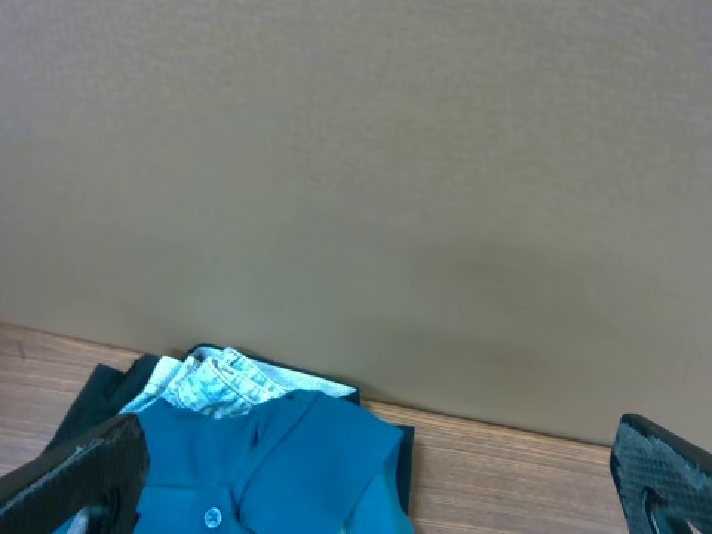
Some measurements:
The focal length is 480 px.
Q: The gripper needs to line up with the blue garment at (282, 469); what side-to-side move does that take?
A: left: 67 mm
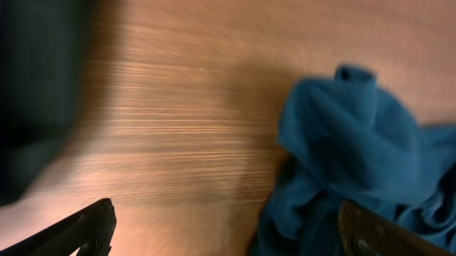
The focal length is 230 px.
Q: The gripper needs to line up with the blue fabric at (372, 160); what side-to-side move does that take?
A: right: 100 mm
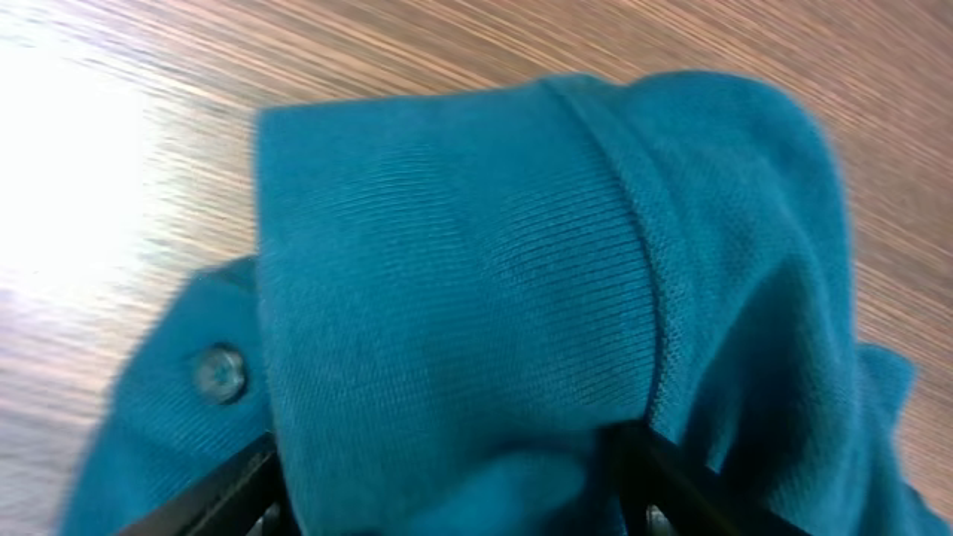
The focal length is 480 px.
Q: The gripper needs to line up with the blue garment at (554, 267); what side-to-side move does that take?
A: right: 15 mm
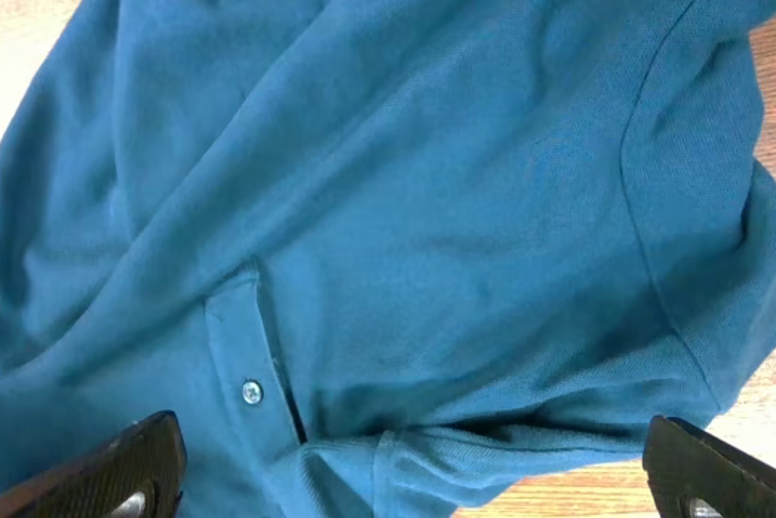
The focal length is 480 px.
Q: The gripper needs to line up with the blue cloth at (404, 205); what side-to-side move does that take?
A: left: 10 mm
